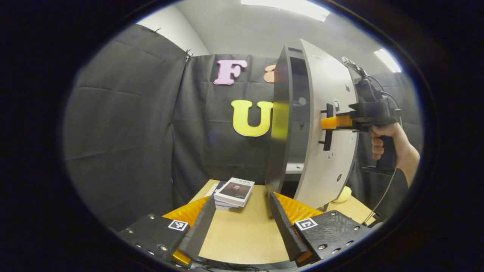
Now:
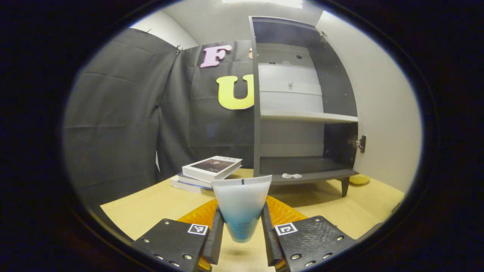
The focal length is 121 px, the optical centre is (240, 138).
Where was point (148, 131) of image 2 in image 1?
[163, 150]
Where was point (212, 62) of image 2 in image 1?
[227, 79]
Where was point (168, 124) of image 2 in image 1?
[182, 142]
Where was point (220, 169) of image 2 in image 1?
[244, 195]
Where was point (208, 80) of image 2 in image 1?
[223, 101]
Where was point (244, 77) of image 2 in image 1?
[258, 103]
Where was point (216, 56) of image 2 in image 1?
[231, 73]
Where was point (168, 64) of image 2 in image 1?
[177, 73]
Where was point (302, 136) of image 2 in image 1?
hidden
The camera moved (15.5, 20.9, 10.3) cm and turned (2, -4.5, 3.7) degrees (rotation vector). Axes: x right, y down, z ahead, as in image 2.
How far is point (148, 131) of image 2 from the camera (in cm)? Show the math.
Same point in image 1: (163, 150)
Lens distortion: too large to triangulate
Estimated depth ~ 65.5 cm
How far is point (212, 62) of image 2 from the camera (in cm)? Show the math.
Same point in image 1: (227, 79)
Lens distortion: too large to triangulate
Estimated depth ~ 78.4 cm
